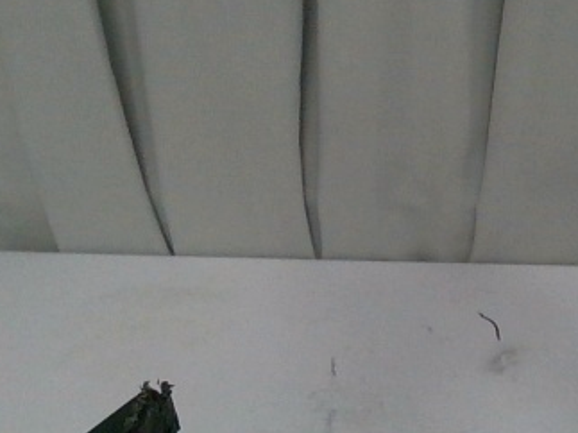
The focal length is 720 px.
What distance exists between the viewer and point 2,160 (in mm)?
603

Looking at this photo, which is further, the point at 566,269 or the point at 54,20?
the point at 566,269

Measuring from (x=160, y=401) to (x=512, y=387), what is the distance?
0.419m

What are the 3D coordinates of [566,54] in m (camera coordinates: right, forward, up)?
(0.190, 0.474, 0.112)

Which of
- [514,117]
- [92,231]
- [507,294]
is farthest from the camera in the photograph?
[92,231]

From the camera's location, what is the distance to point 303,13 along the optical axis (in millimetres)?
490

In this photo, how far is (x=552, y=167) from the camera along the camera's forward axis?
52.9 cm

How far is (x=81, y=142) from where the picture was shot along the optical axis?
56.3 cm

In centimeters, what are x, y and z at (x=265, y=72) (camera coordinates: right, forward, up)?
(-1.5, 51.1, 10.0)

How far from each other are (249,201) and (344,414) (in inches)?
7.83

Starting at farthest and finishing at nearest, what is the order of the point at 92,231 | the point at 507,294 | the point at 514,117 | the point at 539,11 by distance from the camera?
the point at 92,231 → the point at 507,294 → the point at 514,117 → the point at 539,11

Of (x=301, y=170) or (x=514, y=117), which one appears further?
(x=301, y=170)

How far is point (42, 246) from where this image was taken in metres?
0.657

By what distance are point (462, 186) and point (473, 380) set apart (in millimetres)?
156

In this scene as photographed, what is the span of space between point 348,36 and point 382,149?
0.301ft

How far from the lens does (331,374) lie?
0.494 m

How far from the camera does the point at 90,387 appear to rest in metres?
0.498

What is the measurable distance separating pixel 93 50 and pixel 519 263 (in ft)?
1.223

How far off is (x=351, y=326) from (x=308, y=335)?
1.32 inches

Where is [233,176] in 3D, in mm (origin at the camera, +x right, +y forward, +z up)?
(-42, 570, 31)

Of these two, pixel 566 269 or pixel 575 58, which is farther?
pixel 566 269

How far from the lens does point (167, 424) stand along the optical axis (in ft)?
0.336

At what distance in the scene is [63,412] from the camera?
48.0 cm
